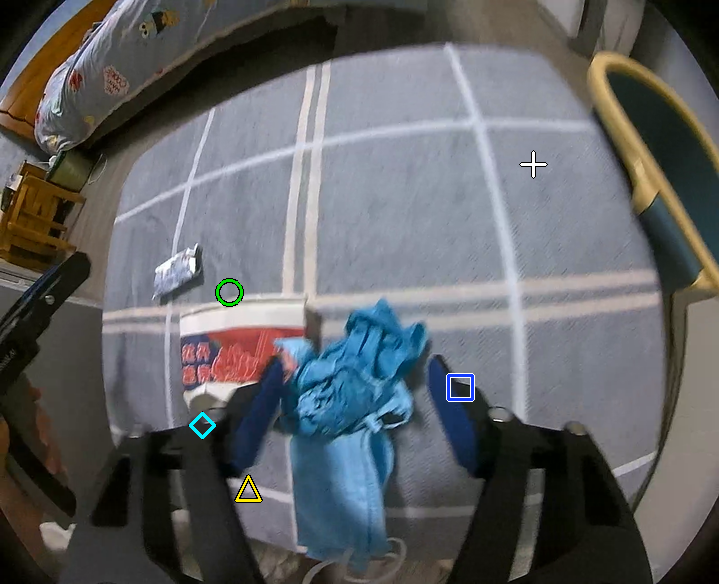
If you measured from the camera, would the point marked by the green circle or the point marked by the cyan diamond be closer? the point marked by the cyan diamond
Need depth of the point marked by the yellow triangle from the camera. about 149 mm
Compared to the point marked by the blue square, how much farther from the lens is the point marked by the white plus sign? about 52 mm
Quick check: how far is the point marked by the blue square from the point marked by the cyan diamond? about 85 mm
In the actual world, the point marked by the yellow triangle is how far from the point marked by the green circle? about 142 mm
